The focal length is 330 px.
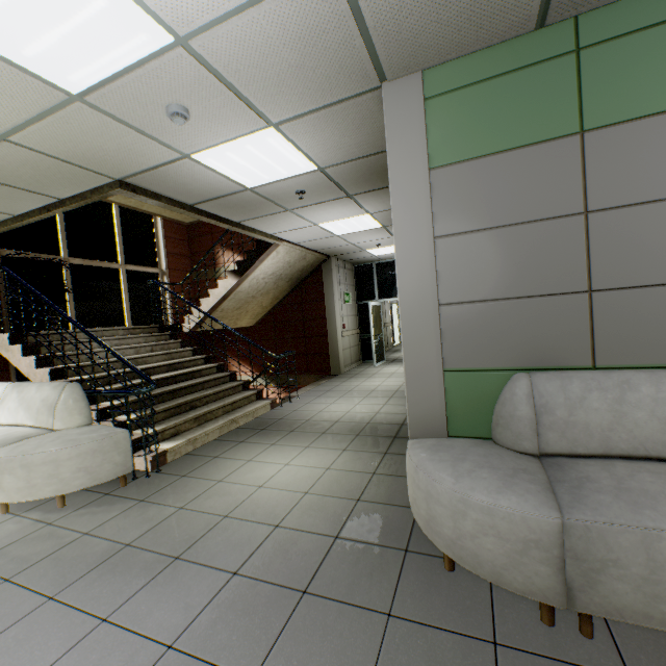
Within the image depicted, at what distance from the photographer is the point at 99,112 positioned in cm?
255

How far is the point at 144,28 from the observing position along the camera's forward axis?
1.88 m

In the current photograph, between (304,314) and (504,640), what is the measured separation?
848cm

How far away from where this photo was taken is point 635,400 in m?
1.92

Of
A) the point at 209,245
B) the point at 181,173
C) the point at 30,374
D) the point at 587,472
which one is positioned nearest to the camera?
the point at 587,472

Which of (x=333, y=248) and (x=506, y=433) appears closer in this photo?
(x=506, y=433)

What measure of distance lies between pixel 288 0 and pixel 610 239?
2324 mm

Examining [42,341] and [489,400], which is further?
[42,341]

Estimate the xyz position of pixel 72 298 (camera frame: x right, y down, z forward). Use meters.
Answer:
(-6.13, -0.82, 7.84)

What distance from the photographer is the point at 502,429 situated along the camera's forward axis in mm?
2217

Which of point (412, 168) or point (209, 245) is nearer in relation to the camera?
point (412, 168)

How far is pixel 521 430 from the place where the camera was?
211 cm

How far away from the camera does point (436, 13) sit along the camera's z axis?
194 centimetres

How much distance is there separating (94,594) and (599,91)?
14.4 feet

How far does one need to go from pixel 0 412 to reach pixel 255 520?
3727 mm

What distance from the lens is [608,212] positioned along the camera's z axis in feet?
6.80

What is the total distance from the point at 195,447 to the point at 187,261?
322 inches

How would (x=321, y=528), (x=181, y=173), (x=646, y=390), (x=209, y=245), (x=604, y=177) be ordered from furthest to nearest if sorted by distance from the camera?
(x=209, y=245)
(x=181, y=173)
(x=321, y=528)
(x=604, y=177)
(x=646, y=390)

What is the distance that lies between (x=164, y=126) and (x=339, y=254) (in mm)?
6479

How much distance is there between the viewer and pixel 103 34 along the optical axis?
1897 millimetres

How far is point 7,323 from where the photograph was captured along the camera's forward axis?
21.7 ft

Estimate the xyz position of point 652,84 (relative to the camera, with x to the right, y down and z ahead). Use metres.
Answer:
(1.87, -1.45, 1.95)

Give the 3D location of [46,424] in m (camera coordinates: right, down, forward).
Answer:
(-3.18, 1.01, 3.69)
